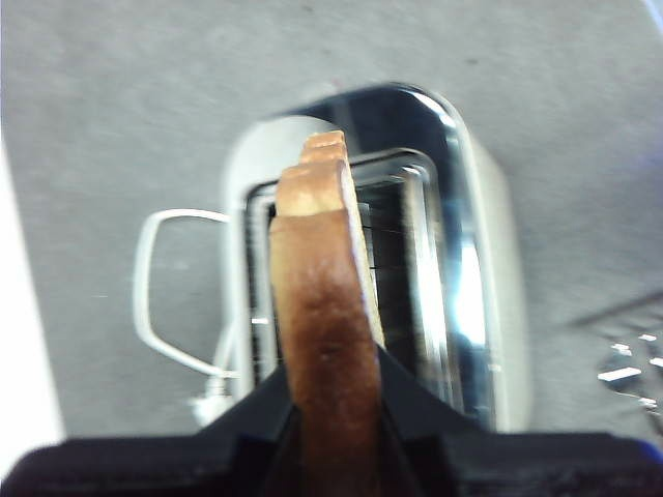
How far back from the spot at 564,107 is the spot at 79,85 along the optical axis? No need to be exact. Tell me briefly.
Something like 10 inches.

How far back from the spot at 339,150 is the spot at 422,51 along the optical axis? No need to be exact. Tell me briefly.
Something like 11 inches.

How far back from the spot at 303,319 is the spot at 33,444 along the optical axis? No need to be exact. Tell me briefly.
Something like 20 inches.

